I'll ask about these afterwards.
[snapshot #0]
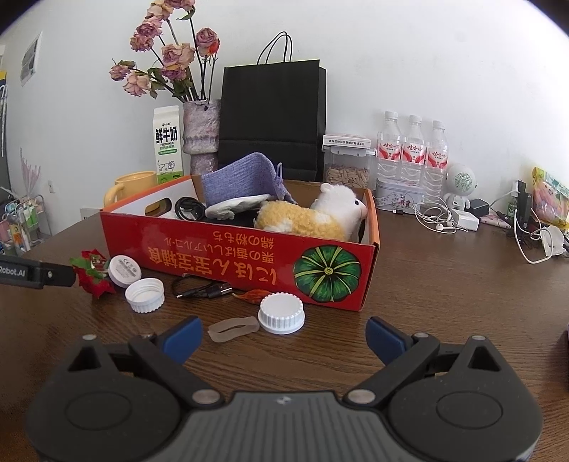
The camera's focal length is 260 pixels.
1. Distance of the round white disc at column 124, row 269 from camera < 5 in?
nope
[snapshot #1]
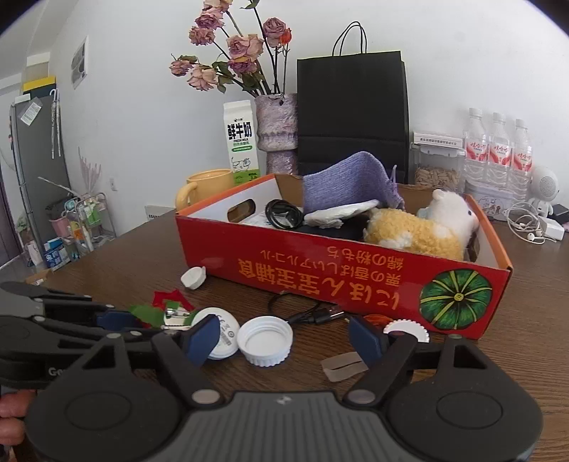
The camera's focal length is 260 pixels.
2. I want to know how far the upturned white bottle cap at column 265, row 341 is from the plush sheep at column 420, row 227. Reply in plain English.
From the upturned white bottle cap at column 265, row 341 to the plush sheep at column 420, row 227 it is 6.6 in.
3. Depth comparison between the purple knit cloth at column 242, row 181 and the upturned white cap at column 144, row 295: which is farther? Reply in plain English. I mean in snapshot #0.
Of the purple knit cloth at column 242, row 181 and the upturned white cap at column 144, row 295, the one farther from the camera is the purple knit cloth.
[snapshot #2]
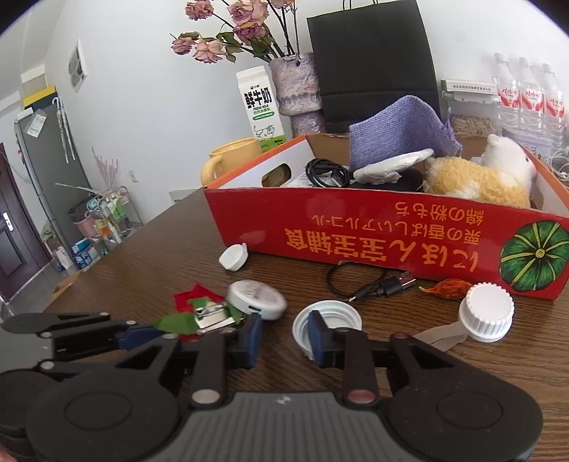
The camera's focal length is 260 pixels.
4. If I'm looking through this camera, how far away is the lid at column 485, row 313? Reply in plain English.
The camera sees the lid at column 485, row 313 at a depth of 4.9 in.
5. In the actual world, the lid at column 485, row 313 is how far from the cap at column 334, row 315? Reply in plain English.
Measured point to point, the lid at column 485, row 313 and the cap at column 334, row 315 are 3.9 in apart.
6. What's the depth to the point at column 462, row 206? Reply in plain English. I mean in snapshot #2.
The picture puts the point at column 462, row 206 at a depth of 5.2 in.
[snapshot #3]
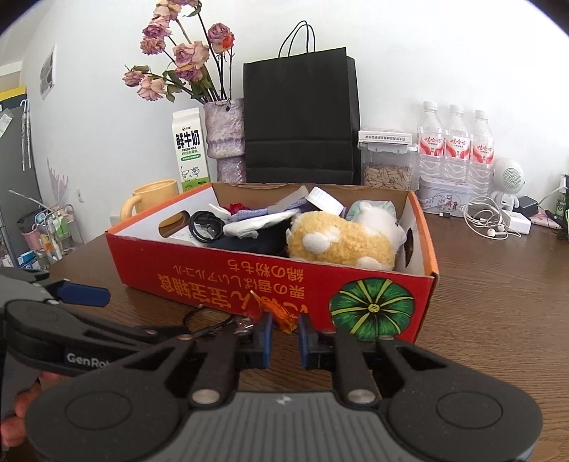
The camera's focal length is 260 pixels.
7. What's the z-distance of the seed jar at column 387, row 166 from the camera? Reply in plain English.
The camera's distance to the seed jar at column 387, row 166 comes out to 18.7 in.
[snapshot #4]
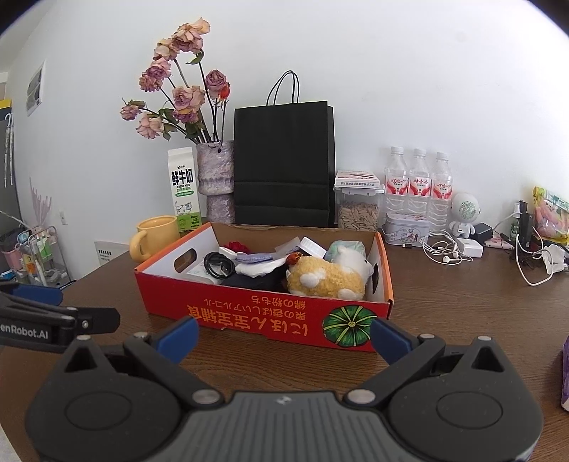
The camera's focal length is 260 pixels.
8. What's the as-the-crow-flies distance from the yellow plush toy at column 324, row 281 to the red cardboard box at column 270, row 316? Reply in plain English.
The distance from the yellow plush toy at column 324, row 281 to the red cardboard box at column 270, row 316 is 3.1 in.
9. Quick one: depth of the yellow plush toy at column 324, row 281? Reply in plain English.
From the viewpoint of this photo, the yellow plush toy at column 324, row 281 is 12.5 in away.
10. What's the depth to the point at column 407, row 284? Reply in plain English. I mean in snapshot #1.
The picture puts the point at column 407, row 284 at a depth of 7.3 in.
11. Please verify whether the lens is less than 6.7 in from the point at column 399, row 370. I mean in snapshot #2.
yep
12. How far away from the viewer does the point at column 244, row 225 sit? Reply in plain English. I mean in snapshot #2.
The point at column 244, row 225 sits 9.6 in from the camera.
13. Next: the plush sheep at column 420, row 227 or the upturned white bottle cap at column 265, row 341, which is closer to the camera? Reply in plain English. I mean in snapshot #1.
Of the upturned white bottle cap at column 265, row 341 and the plush sheep at column 420, row 227, the one nearer the lens is the upturned white bottle cap.
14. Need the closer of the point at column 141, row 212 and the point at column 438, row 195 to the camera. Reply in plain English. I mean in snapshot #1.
Looking at the point at column 141, row 212 and the point at column 438, row 195, the camera sits closer to the point at column 438, row 195.
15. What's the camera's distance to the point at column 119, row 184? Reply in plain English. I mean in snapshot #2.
The distance between the lens and the point at column 119, row 184 is 62.9 in.
